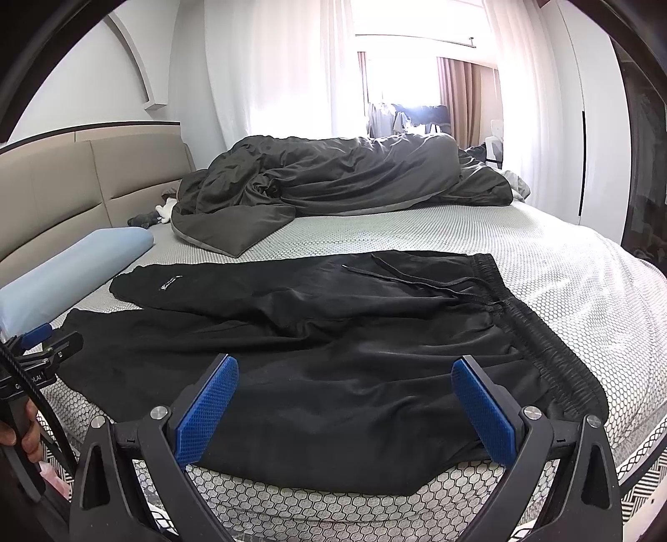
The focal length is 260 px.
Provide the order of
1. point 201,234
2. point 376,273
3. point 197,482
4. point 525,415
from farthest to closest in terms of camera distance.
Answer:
point 201,234 → point 376,273 → point 197,482 → point 525,415

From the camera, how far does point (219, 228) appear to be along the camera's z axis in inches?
30.69

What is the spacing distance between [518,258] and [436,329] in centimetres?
37.0

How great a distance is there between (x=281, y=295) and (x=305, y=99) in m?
1.98

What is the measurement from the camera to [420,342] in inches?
10.96

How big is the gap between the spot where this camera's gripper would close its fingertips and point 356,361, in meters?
0.13

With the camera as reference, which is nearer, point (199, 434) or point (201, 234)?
point (199, 434)

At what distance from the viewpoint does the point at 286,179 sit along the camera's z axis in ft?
3.06

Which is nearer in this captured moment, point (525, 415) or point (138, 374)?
point (525, 415)

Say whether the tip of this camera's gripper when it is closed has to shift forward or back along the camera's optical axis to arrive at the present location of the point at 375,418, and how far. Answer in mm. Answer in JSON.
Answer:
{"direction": "forward", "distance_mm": 52}

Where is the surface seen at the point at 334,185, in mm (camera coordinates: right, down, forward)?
(-27, -384, 960)

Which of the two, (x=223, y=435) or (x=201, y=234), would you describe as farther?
(x=201, y=234)

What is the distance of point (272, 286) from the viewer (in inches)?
17.89

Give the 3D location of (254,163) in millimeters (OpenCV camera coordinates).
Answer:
(-382, -524, 987)

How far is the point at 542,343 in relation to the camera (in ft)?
0.65

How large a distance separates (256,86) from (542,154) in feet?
7.83

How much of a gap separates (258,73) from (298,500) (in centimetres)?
237.4

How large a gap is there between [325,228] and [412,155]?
0.56 m

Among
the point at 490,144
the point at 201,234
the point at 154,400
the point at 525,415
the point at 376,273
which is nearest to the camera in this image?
the point at 525,415

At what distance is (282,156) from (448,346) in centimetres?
100.3

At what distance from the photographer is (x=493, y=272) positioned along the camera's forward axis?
360 mm

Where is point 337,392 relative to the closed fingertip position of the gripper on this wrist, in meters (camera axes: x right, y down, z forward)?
(-0.005, 0.062, 0.087)

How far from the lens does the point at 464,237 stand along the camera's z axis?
0.64 metres

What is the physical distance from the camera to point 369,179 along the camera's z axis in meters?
0.98

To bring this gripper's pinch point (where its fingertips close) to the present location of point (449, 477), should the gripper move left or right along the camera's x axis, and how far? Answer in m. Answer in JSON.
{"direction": "right", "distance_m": 0.081}

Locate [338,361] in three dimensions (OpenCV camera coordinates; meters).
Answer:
(-0.004, 0.082, 0.262)

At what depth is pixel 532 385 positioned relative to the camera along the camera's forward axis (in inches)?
6.42
